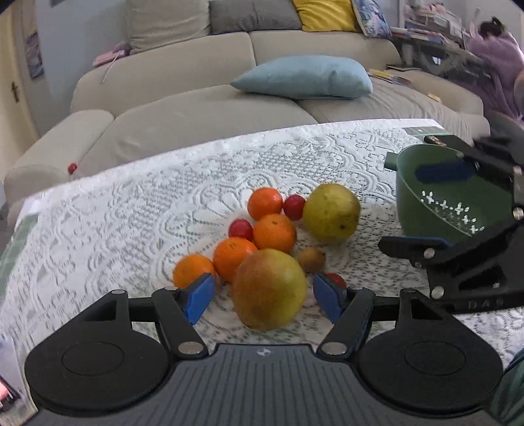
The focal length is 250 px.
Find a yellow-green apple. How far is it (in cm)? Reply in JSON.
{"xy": [331, 212], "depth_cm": 23.7}
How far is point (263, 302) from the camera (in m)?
0.175
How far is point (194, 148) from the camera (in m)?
0.493
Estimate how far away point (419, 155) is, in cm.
27.8
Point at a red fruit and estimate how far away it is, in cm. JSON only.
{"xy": [72, 168], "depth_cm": 55.8}
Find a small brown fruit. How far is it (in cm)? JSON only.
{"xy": [312, 260], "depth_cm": 23.5}
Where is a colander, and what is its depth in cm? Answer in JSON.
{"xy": [449, 200], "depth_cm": 29.9}
